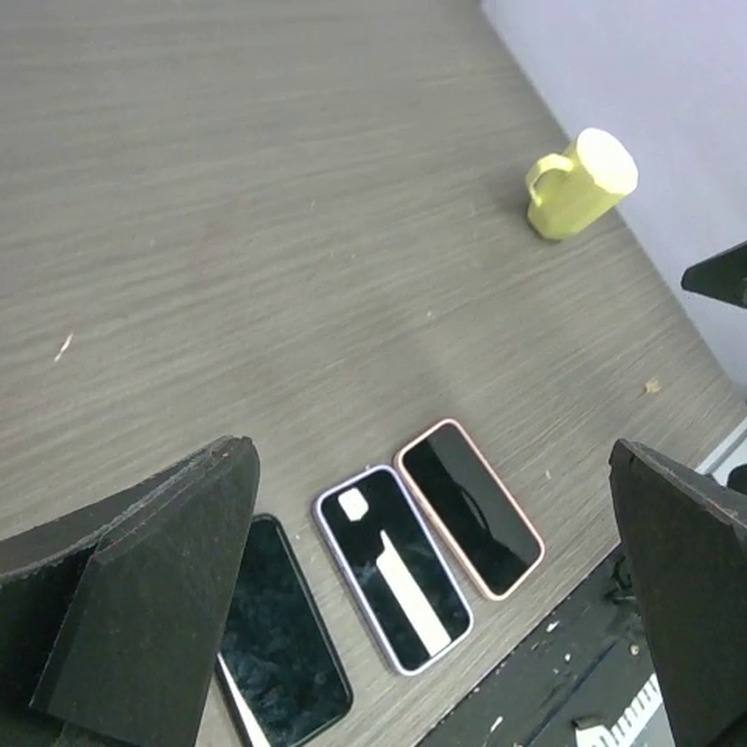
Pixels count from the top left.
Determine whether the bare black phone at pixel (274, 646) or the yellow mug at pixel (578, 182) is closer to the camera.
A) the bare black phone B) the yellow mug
A
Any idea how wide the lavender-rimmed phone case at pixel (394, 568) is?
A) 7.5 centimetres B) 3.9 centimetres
A
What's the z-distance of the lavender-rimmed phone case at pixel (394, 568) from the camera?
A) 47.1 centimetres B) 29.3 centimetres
A
